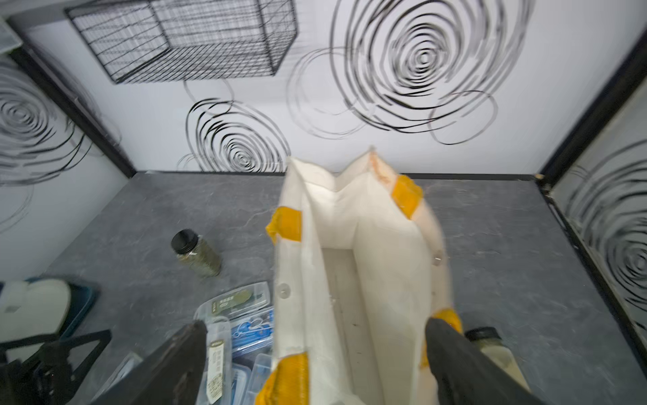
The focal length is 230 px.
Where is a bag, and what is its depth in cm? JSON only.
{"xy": [362, 283], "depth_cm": 39.1}
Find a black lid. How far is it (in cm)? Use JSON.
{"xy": [185, 239], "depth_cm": 39.7}
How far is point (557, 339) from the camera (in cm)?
32.1
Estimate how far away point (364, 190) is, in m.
0.334
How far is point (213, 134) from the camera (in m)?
0.639
